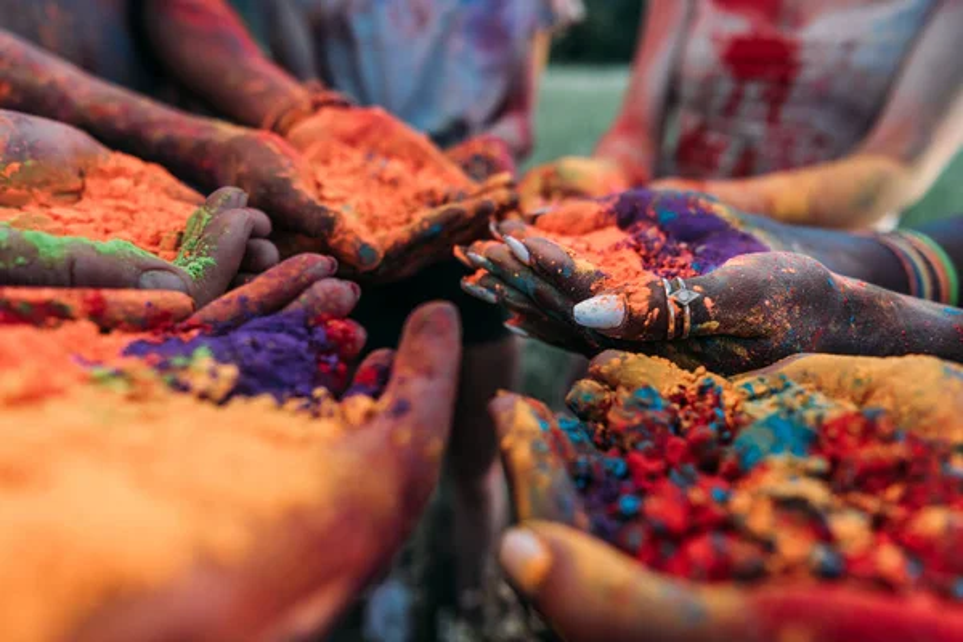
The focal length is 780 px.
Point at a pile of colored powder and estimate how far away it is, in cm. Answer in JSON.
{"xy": [647, 236], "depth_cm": 38.6}
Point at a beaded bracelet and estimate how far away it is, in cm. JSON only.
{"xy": [925, 265], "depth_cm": 41.7}
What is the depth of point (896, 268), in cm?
41.2
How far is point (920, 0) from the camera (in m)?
0.56
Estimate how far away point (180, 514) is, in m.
0.23
